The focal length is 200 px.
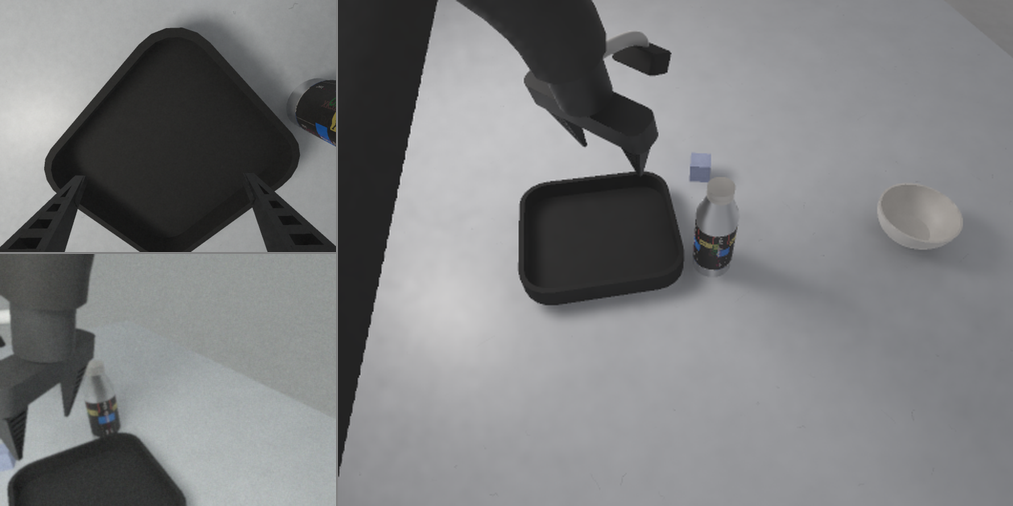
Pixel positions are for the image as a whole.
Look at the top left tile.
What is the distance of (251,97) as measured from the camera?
0.171 m

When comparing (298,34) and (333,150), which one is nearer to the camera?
(298,34)

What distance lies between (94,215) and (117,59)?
6.26 inches

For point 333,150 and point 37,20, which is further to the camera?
point 333,150

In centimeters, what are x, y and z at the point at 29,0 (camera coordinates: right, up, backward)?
(-11.7, 10.6, -17.0)

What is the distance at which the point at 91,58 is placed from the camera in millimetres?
185

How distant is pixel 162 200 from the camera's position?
233mm

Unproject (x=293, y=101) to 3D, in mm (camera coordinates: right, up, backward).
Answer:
(116, 22, -191)

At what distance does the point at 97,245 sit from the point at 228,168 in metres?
0.194

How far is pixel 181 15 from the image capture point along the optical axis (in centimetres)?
17.5

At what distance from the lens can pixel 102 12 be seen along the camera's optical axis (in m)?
0.173

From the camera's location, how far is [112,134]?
0.677ft

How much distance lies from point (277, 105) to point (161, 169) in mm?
134

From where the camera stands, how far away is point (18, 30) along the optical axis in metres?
0.177

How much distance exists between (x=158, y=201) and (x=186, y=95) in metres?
0.126

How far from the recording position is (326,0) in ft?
0.567

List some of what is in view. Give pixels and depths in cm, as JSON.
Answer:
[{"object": "tray", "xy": [172, 147], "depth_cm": 21.1}]
